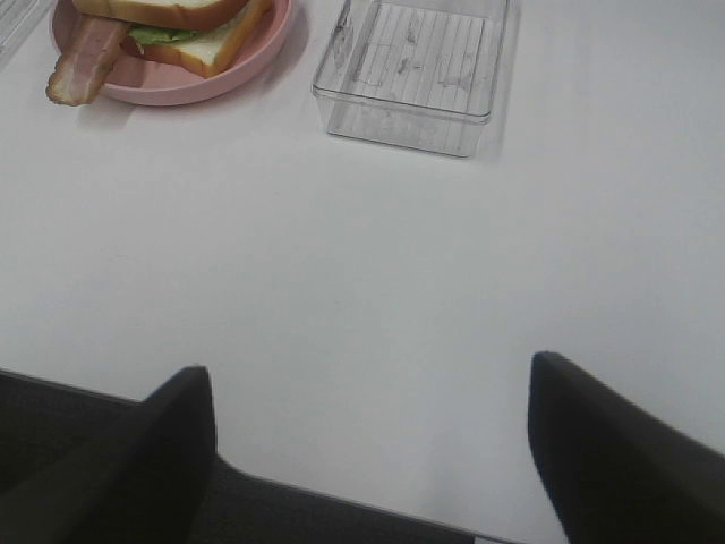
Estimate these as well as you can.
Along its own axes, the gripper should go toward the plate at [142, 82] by 177 mm left and 34 mm up.
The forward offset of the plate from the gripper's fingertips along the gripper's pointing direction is 401 mm.
